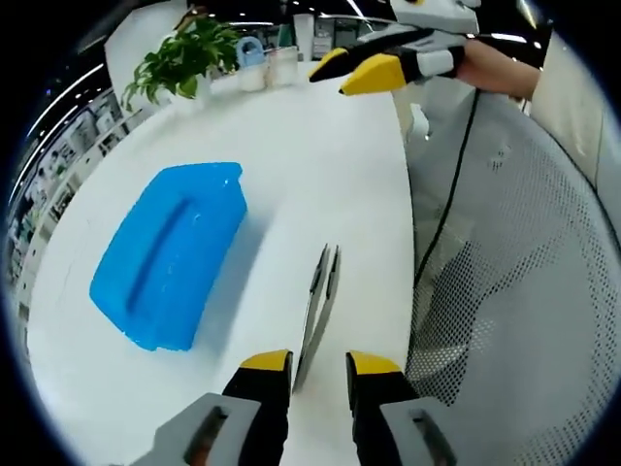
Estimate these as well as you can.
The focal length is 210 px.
Q1. Is the distance from the camera to the tweezers @ (316, 281) greater than the distance to the point at (290, 412)?
A1. yes

Q2. Is the distance from the camera to the point at (194, 383) greater than the distance to the point at (167, 227)?
A2. no

Q3. Is the distance from the camera to the point at (439, 218) greater than the distance to the point at (275, 111)?
A3. no

